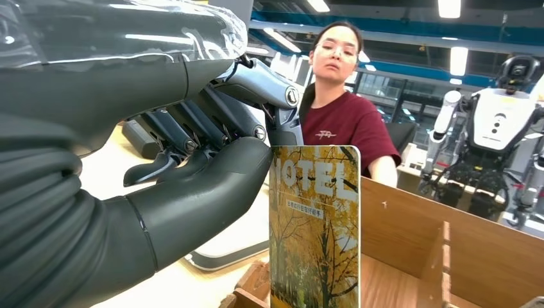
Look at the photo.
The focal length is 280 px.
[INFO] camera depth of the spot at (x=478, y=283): 22 centimeters
